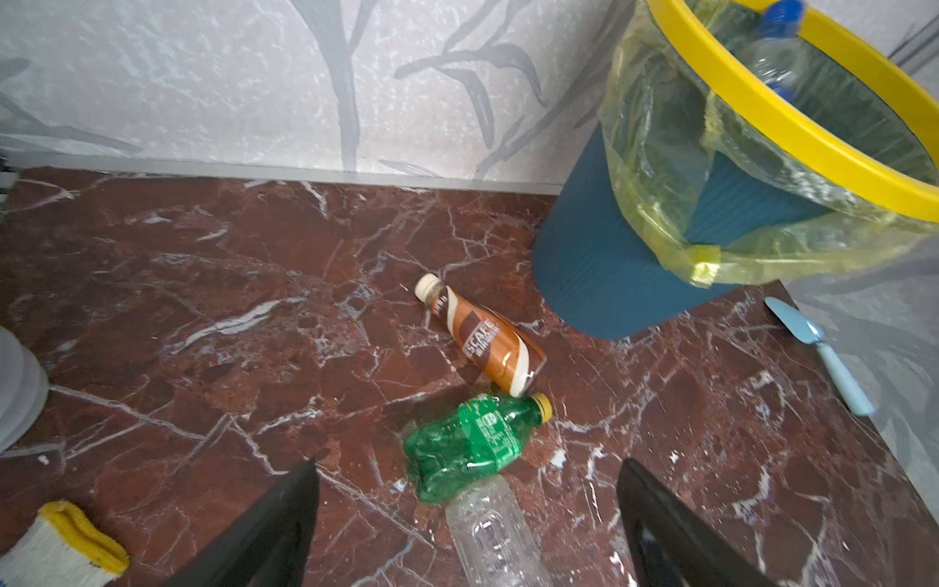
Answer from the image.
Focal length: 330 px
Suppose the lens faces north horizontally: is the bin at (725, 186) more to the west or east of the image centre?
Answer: east
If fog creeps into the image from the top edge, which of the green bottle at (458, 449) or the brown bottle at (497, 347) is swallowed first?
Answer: the brown bottle
